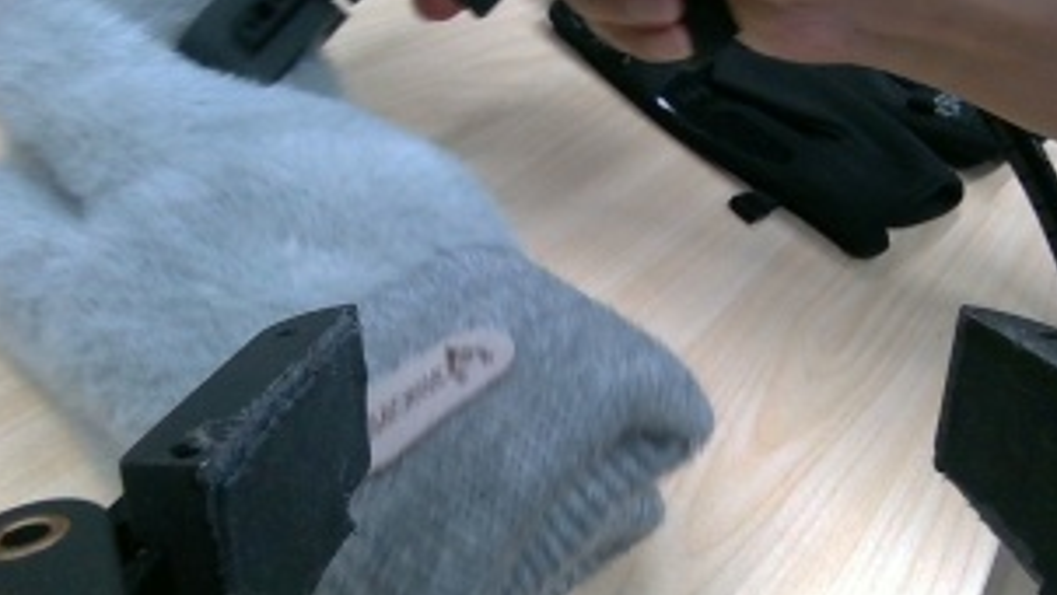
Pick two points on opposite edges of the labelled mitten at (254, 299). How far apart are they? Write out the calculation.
True size ~ 9.7 cm
Edge pixels: (102, 440), (425, 141)
Size in the image = sqrt((425 - 102)**2 + (440 - 141)**2) = 440 px
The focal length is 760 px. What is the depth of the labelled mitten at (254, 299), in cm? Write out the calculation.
Depth = focal length * true size / size in the image = 760 * 9.7 / 440 = 16.8 cm
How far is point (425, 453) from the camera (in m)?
0.128
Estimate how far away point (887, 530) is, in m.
0.211
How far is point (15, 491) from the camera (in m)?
0.168
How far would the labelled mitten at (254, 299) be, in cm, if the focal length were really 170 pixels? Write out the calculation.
Depth = focal length * true size / size in the image = 170 * 9.7 / 440 = 3.7 cm
